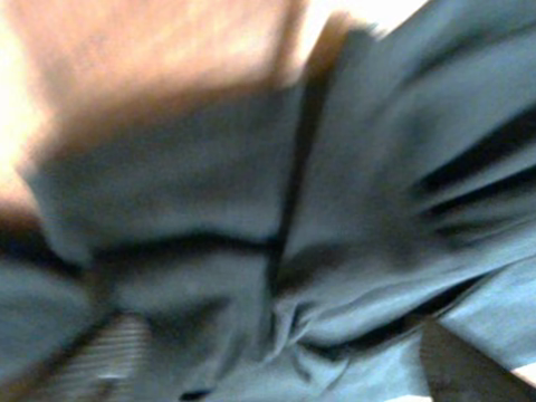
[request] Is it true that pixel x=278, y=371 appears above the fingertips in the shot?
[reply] No.
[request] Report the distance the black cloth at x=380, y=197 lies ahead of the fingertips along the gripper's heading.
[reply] Ignoring sideways offset, the black cloth at x=380, y=197 is ahead of the fingertips along the gripper's axis by 2.0 in.
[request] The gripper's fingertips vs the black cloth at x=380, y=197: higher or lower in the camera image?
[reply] In the camera image, the gripper's fingertips appear lower than the black cloth at x=380, y=197.
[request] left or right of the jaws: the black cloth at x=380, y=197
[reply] Aligning the TCP with the black cloth at x=380, y=197 requires a shift to the right.
